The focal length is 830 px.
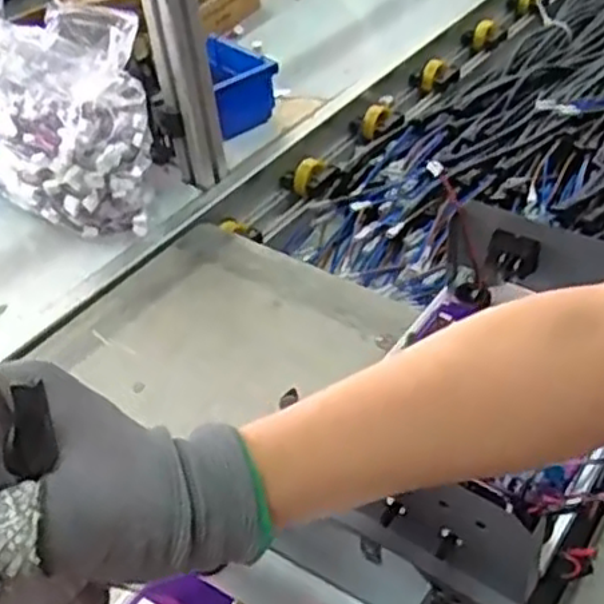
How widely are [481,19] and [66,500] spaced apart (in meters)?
1.137

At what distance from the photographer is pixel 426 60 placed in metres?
1.134

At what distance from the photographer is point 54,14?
2.667ft

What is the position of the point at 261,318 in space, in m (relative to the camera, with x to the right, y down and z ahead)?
(-0.037, 0.015, 0.764)

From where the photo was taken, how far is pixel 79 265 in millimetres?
852

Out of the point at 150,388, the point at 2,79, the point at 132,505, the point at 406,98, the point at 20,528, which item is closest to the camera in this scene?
the point at 20,528

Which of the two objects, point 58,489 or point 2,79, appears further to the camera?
point 2,79

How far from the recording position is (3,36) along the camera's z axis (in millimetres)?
808

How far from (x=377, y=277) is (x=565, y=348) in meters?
0.539

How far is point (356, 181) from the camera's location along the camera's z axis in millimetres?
969

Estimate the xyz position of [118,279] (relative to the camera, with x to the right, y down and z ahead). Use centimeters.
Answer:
(-18.2, -2.2, 83.0)

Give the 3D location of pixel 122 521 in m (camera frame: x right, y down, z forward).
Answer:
(-0.057, 0.069, 0.264)

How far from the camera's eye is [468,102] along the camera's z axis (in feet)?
3.499

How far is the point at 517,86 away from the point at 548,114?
0.374 feet

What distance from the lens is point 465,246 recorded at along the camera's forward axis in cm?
55.3

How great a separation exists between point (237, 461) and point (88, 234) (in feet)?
1.971

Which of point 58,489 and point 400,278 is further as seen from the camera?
point 400,278

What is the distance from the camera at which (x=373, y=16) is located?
4.597 feet

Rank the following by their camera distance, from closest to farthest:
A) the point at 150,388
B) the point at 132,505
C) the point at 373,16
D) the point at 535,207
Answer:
the point at 132,505 → the point at 150,388 → the point at 535,207 → the point at 373,16

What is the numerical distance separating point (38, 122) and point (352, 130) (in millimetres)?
399

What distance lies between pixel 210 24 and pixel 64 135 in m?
0.468

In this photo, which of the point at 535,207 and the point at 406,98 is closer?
the point at 535,207

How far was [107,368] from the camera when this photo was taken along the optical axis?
0.739 metres
